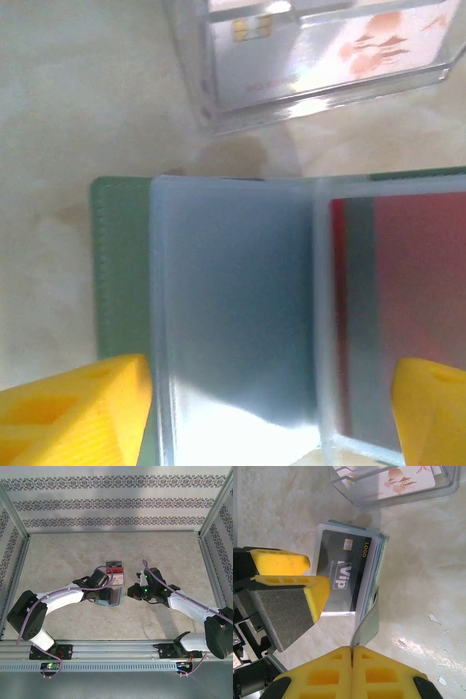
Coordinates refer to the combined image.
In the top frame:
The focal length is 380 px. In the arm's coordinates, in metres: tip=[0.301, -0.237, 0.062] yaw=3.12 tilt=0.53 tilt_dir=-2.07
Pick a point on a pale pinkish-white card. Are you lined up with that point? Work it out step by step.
Pale pinkish-white card: at (352, 45)
Where the gripper would land: (235, 330)
Error right in the picture ~ 0.034 m
Error up in the picture ~ 0.098 m
Picture right, in the arm's axes = (cos(yaw), sin(yaw)) = (cos(3.12), sin(3.12)) = (-1.000, 0.022)
Picture up, in the arm's axes = (-sin(yaw), cos(yaw)) = (-0.022, -1.000)
Move = error right * picture right + error up * picture up = 0.034 * (-1.000, 0.022) + 0.098 * (-0.022, -1.000) = (-0.036, -0.097) m
Goal = tip + move = (0.301, -0.237) + (-0.036, -0.097) = (0.265, -0.334) m
Length of the move = sqrt((-0.036)**2 + (-0.097)**2) = 0.103 m
Lined up (within 0.02 m)? 0.103 >= 0.02, so no
